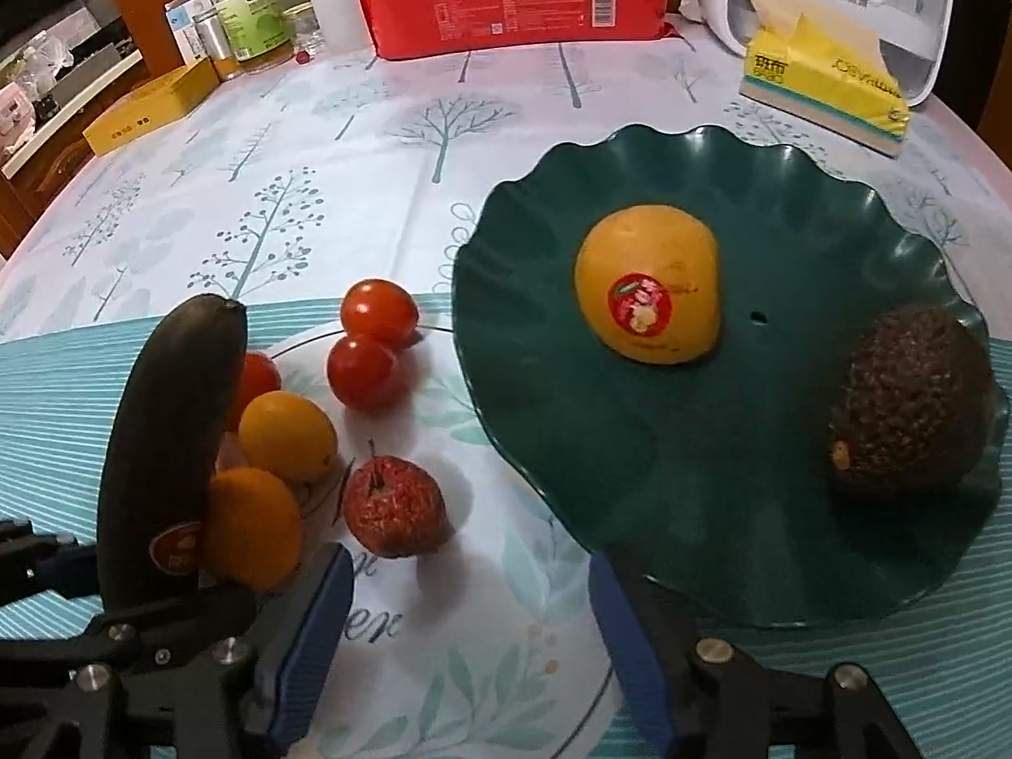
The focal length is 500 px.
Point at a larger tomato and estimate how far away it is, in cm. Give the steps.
Location: (380, 308)
Edges: (343, 299), (416, 323)
Size in pixels = √((416 − 343)² + (323 − 299)²) = 77 px
Actual size ≈ 3.0 cm
Distance from the camera = focal length × actual size / size in pixels = 500 × 3.0 / 77 = 19.5 cm
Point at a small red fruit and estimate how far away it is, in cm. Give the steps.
Location: (394, 510)
Edges: (380, 455), (405, 556)
Size in pixels = √((405 − 380)² + (556 − 455)²) = 104 px
Actual size ≈ 3.1 cm
Distance from the camera = focal length × actual size / size in pixels = 500 × 3.1 / 104 = 14.9 cm
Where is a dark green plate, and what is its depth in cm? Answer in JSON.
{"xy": [701, 463], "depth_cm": 14.8}
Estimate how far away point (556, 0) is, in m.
0.32
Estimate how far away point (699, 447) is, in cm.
15.1
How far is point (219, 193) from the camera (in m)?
0.30
